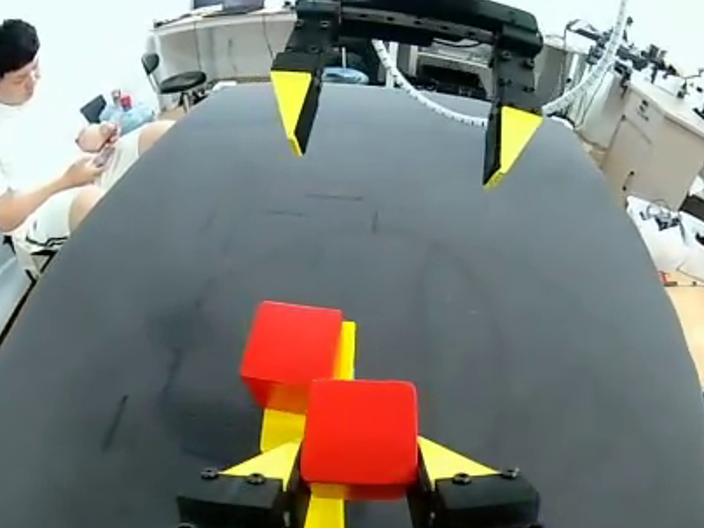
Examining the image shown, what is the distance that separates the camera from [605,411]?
0.704 ft

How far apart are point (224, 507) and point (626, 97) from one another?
2.296 m

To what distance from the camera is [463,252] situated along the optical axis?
0.326 m

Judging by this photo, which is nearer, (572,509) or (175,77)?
(572,509)

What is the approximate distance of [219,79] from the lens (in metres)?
2.842

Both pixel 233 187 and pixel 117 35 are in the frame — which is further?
pixel 117 35

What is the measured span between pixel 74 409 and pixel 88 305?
4.12 inches

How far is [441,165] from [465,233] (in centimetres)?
12.7

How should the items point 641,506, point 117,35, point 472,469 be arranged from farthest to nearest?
point 117,35 → point 641,506 → point 472,469

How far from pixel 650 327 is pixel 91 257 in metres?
0.570

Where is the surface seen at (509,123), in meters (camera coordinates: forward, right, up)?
(0.149, 0.071, 0.066)

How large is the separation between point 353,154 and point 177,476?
38.6 centimetres

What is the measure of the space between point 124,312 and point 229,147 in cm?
27.3

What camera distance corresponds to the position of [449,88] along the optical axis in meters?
2.291

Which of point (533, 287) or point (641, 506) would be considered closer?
point (641, 506)

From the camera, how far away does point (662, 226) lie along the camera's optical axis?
1.365 meters

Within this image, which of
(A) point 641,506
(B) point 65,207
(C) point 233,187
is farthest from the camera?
(B) point 65,207

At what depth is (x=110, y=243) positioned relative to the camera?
1.078 feet

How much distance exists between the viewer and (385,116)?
0.529 m

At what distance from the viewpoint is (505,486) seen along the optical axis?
0.220 feet

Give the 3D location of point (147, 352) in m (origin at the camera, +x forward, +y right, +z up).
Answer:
(0.244, -0.156, -0.063)

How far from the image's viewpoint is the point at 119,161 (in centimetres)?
96.4

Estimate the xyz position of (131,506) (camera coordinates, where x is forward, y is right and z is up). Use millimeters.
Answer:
(163, -141, -147)
